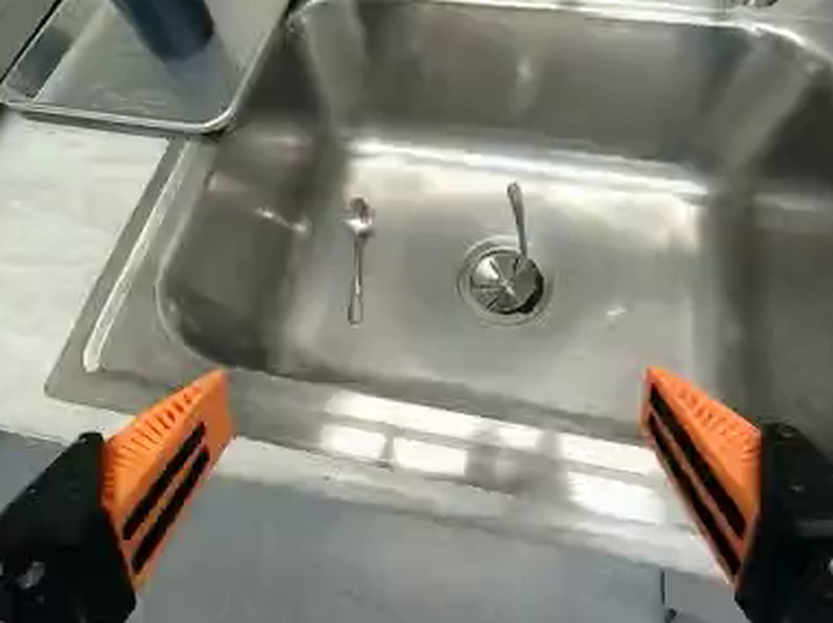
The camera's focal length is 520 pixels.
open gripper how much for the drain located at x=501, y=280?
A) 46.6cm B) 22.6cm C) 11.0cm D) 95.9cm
C
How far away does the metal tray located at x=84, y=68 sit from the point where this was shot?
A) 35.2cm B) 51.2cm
B
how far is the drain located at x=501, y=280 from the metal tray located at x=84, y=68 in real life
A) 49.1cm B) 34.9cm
A
